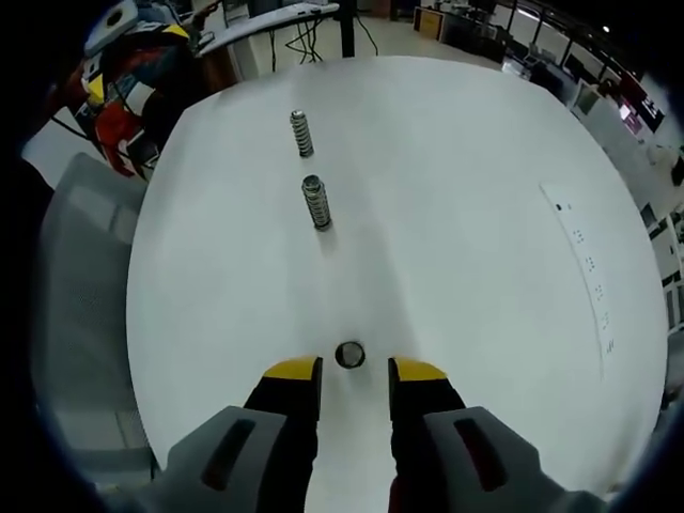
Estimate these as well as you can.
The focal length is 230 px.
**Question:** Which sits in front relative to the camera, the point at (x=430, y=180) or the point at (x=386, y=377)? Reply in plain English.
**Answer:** The point at (x=386, y=377) is nearer.

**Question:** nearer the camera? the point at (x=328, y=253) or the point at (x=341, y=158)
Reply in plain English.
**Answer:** The point at (x=328, y=253) is nearer the lens.

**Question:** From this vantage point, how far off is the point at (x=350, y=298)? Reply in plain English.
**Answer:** It's about 173mm away.

